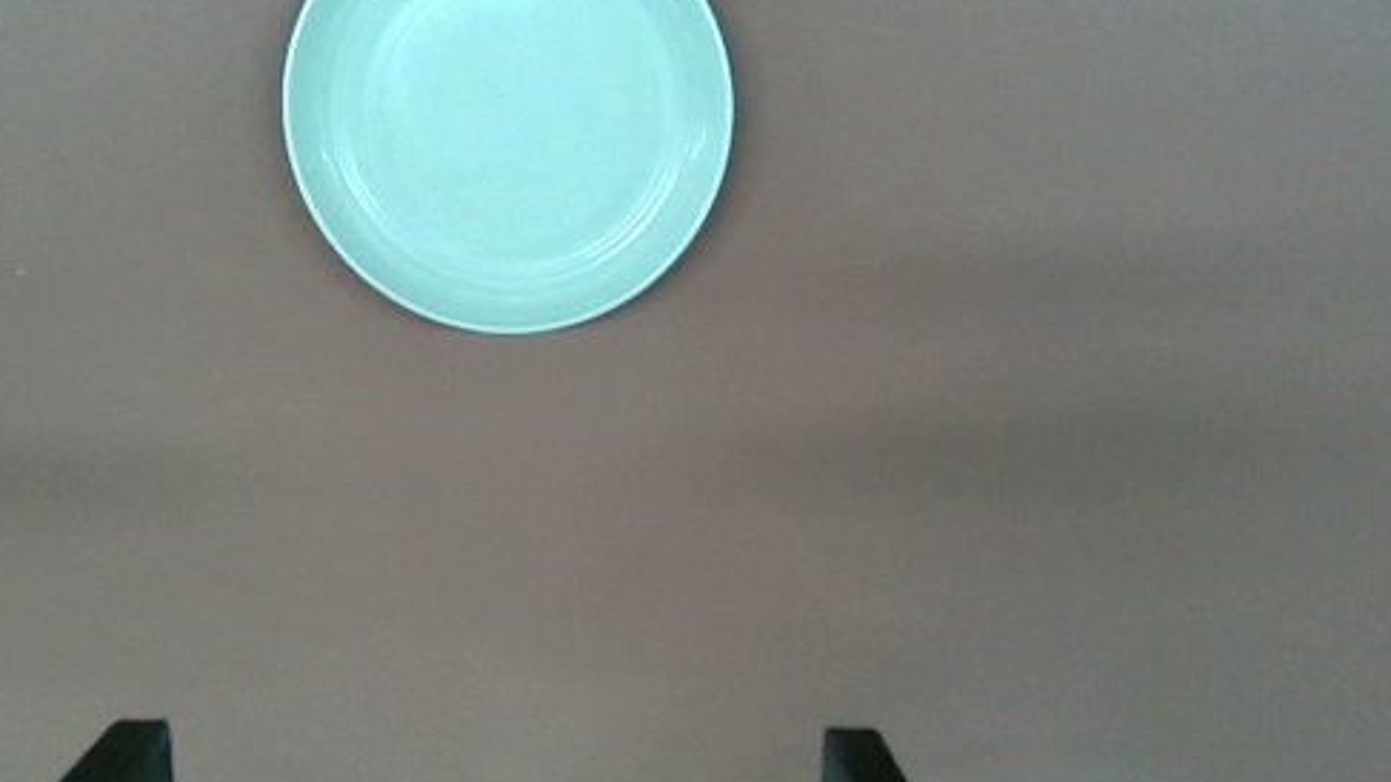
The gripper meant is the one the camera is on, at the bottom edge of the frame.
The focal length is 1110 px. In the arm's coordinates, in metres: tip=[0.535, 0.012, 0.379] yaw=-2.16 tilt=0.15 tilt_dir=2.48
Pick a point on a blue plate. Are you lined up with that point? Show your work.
Blue plate: at (506, 81)
Going straight down, the gripper lands at: (558, 270)
Offset right in the image ≈ -0.022 m
Offset up in the image ≈ 0.087 m
Image right, in the arm's axes = (cos(yaw), sin(yaw)) = (cos(-2.16), sin(-2.16)) = (-0.556, -0.831)
Image up, in the arm's axes = (-sin(yaw), cos(yaw)) = (0.831, -0.556)
Move = offset right × image right + offset up × image up = -0.022 × (-0.556, -0.831) + 0.087 × (0.831, -0.556) = (0.085, -0.030) m
New position = tip + move = (0.535, 0.012) + (0.085, -0.030) = (0.620, -0.018) m
Distance to move = √(0.085² + (-0.030)²) = 0.090 m
Lined up (within 0.02 m)? 0.090 ≥ 0.02, so no
